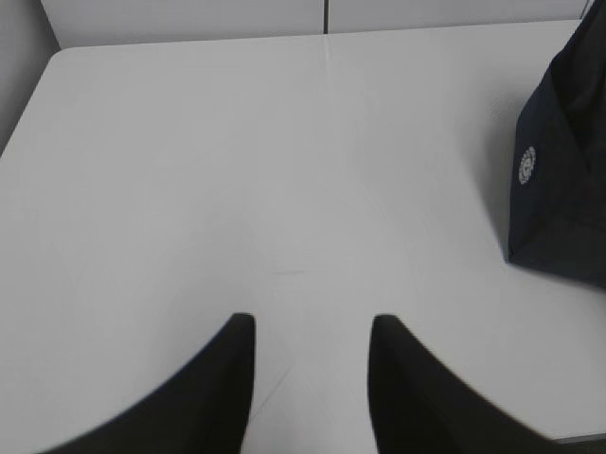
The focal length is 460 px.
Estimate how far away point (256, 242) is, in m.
0.435
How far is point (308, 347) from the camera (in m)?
0.365
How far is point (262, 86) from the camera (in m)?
0.607
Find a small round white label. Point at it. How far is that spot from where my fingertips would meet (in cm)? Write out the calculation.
Where the fingertips would meet: at (313, 349), depth ~ 12.0 cm
Small round white label: at (527, 165), depth ~ 41.8 cm
Ahead = object depth - fingertip depth = 41.8 - 12.0 = 29.8 cm
Right of the fingertips ~ 19.8 cm
Down from the fingertips ~ -7.6 cm
Distance = sqrt(ahead**2 + right**2 + down**2) = sqrt(29.8**2 + 19.8**2 + (-7.6)**2) = 36.6 cm
